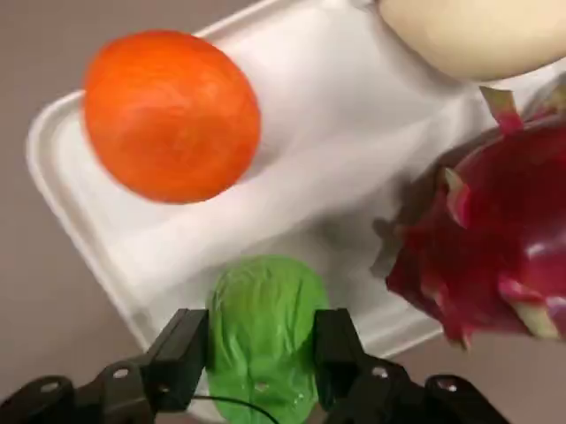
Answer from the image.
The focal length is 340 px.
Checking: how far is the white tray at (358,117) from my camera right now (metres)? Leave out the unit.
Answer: 0.194
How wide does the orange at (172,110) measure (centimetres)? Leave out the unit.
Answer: 6.6
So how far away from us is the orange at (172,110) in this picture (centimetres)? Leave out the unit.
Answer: 12.2
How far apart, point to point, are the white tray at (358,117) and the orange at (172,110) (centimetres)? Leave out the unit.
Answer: 11.1
